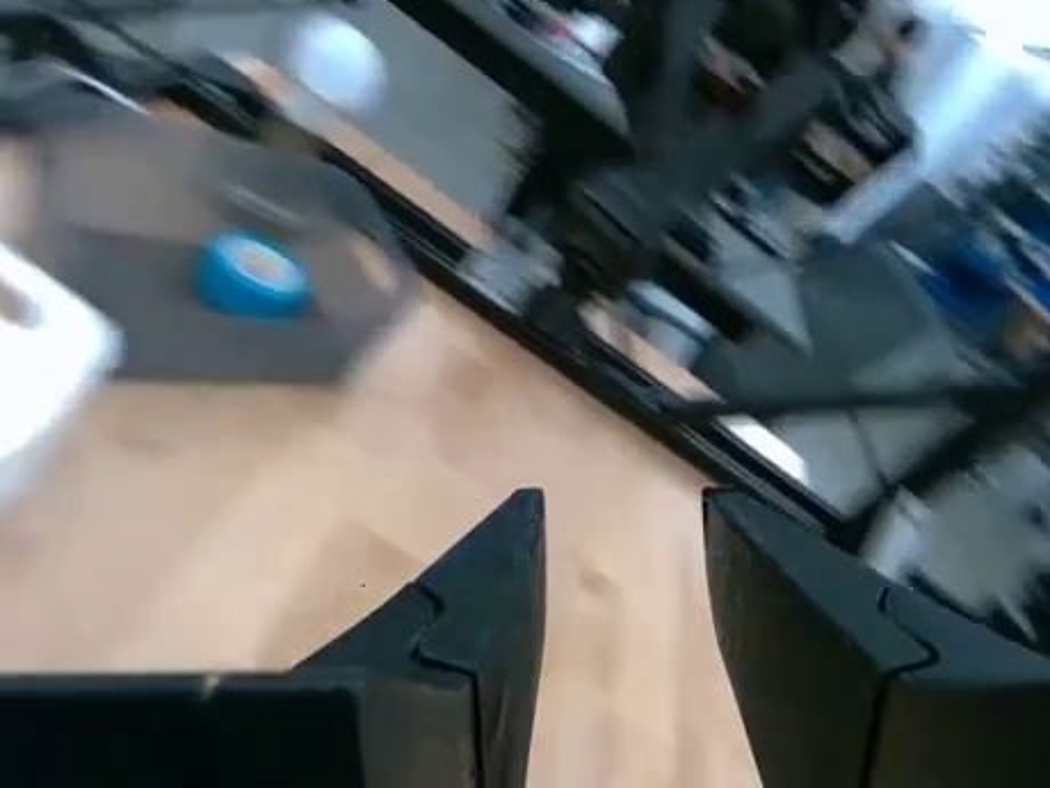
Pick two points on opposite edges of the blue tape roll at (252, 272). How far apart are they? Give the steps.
Physical span ~ 6.6 cm
Edges: (199, 275), (307, 275)
Span in the image = 307 - 199 = 108 px
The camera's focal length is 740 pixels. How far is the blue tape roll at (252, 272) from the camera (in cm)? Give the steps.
Distance = focal length * physical span / span in the image = 740 * 6.6 / 108 = 45.2 cm
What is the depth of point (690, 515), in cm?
62.6
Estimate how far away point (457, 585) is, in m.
0.07
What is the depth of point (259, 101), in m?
0.64
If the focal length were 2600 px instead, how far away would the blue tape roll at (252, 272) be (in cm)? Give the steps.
Distance = focal length * physical span / span in the image = 2600 * 6.6 / 108 = 158.9 cm
